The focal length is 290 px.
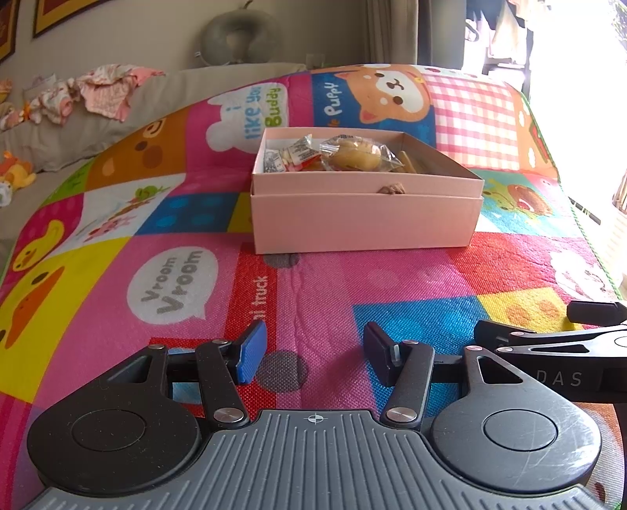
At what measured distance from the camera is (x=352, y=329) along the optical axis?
17.5 centimetres

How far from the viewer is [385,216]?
22.6 cm

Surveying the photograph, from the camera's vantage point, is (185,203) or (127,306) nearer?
(127,306)

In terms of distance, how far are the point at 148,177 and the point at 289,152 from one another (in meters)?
0.24

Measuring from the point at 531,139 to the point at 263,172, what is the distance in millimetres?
536

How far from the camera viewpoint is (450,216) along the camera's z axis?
0.764ft

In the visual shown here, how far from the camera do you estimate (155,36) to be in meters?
0.83

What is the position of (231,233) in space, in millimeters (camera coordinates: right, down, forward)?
(-80, -25, 258)

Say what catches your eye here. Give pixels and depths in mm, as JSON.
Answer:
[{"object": "pink cardboard box", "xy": [364, 223], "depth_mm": 227}, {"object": "wrapped bun", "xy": [355, 157], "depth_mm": 289}, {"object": "colourful play mat", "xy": [118, 282], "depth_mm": 191}]

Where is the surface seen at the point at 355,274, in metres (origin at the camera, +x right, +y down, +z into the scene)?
(0.028, 0.010, 0.220)

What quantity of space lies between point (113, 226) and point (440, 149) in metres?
0.49

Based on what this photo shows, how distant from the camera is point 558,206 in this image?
373 mm

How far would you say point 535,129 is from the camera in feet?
1.44

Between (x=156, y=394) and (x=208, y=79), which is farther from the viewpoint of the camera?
(x=208, y=79)

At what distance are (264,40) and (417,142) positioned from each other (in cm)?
94.8

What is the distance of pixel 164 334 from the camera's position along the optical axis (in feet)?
0.52

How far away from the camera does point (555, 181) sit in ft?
1.46

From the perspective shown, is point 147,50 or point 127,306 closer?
point 127,306
